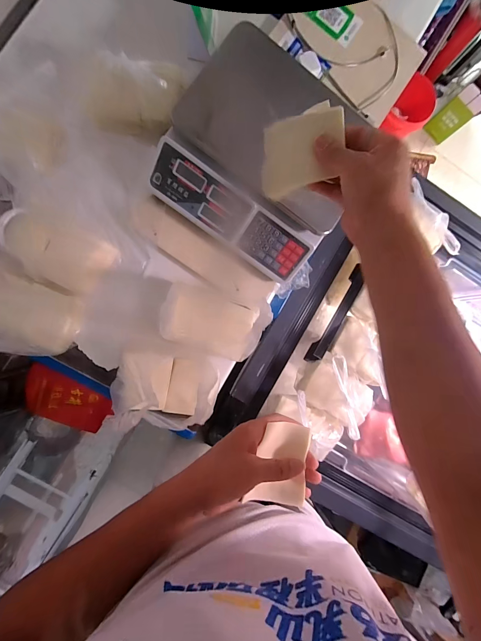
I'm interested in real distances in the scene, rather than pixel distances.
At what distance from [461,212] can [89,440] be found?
1656 millimetres

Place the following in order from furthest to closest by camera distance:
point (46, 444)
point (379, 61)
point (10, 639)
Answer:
point (46, 444)
point (379, 61)
point (10, 639)

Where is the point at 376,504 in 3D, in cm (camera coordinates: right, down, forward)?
(31.7, 42.8, 65.5)

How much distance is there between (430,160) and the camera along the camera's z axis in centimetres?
131.0

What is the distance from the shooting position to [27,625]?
0.261 metres

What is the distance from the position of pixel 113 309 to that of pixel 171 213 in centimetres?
21.8

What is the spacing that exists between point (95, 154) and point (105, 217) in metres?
0.132

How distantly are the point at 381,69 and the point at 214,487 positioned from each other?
867 mm

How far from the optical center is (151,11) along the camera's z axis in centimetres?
64.0

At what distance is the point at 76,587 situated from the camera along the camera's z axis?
281 millimetres

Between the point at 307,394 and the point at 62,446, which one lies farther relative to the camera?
the point at 62,446

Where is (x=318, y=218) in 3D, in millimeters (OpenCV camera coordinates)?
(135, -176, 488)

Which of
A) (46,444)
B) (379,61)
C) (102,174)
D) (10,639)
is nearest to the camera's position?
(10,639)

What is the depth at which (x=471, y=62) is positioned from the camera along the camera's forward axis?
1658 mm

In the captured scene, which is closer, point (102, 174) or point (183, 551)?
point (183, 551)

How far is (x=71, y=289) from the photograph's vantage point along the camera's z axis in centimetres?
50.7

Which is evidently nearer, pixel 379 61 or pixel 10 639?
pixel 10 639

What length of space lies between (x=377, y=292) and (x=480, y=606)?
0.251 metres

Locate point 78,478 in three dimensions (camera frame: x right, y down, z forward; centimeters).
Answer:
(-78.2, 76.0, 135.7)

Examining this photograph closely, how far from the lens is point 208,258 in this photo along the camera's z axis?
1.824ft

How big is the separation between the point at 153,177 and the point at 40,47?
0.363m

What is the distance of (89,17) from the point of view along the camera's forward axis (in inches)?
23.05

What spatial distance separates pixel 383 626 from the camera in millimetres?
216
